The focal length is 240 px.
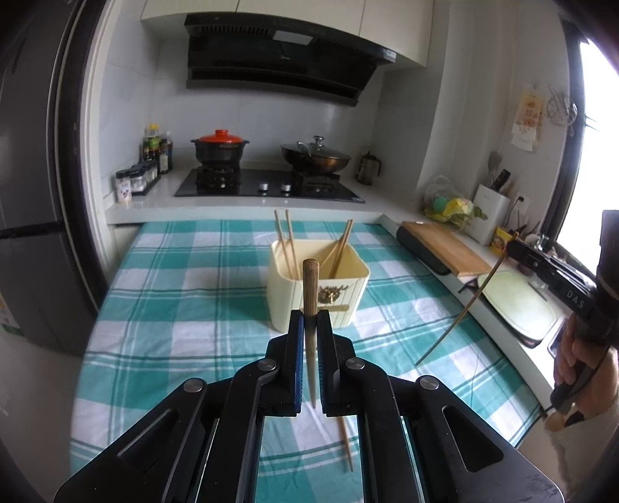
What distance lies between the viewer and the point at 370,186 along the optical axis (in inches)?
51.28

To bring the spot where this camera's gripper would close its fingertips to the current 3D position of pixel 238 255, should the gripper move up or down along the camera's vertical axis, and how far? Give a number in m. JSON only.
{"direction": "up", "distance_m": 0.036}

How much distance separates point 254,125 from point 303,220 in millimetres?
678

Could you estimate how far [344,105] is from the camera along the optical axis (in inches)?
45.86

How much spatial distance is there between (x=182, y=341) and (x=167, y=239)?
0.369 meters

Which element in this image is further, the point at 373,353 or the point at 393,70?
the point at 393,70

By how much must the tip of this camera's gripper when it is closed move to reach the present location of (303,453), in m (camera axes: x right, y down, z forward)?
(-0.005, 0.229, 0.110)

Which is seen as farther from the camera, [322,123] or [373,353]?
[322,123]

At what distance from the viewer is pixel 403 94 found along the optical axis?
98.1 cm

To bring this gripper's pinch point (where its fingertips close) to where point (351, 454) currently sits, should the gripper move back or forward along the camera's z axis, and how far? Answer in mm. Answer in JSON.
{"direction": "forward", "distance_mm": 110}

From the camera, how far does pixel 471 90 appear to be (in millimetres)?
742

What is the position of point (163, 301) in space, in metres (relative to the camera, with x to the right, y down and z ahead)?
(-0.296, 0.093, 0.420)

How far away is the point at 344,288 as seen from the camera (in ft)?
1.285

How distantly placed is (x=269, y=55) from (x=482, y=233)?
1.248 metres

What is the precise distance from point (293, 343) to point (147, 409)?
329 mm

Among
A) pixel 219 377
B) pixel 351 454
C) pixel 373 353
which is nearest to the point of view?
pixel 351 454

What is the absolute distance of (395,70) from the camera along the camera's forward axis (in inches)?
38.86

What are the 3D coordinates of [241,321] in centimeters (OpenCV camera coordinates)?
(-12.4, 12.3, 42.7)

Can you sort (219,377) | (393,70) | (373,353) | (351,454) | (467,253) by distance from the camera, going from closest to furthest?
(351,454)
(219,377)
(373,353)
(467,253)
(393,70)

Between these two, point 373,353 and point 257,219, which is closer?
point 373,353

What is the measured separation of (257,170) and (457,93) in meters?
1.102

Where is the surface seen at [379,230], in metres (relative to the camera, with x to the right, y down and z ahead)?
(0.279, -0.099, 0.893)

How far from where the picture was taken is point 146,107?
2.585 ft

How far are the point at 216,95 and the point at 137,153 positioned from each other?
490 mm

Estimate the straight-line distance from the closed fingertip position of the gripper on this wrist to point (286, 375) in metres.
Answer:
0.060

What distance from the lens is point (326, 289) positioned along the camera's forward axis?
37.9 cm

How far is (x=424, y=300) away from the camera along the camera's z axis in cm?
56.7
